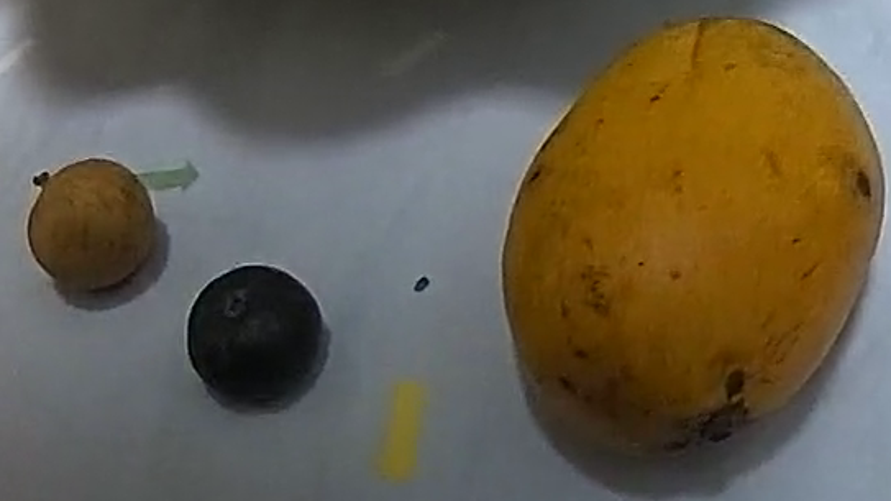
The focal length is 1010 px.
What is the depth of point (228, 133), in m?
0.176
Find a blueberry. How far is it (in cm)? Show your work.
Position in the image: (251, 335)
Edge pixels: (255, 265), (255, 404)
Apparent span = 404 - 265 = 139 px
Actual span ~ 2.1 cm
Depth = focal length * actual span / apparent span = 1010 * 2.1 / 139 = 15.3 cm
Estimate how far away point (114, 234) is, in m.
0.152
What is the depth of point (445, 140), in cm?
17.1
